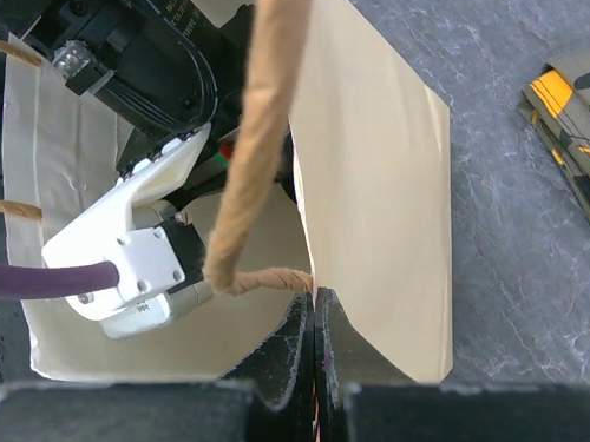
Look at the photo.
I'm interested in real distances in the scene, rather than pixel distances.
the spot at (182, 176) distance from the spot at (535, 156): 358 millimeters.
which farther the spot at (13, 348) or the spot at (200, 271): The spot at (13, 348).
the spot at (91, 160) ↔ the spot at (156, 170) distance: 90 millimeters.
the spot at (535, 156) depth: 414 millimeters.
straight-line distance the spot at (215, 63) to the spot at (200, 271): 86 millimeters.
